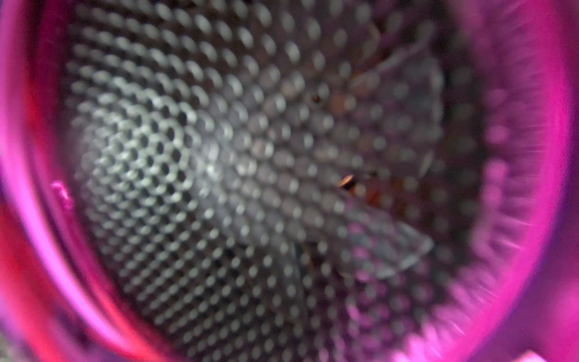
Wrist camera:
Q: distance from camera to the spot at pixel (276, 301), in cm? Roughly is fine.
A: 13 centimeters.
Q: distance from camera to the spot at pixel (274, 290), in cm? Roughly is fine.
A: 13 centimeters.
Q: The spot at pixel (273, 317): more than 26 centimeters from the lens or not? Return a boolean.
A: False
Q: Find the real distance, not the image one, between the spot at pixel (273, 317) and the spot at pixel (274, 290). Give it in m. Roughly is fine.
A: 0.02 meters.
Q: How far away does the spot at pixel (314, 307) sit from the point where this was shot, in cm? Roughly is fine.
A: 12 centimeters.
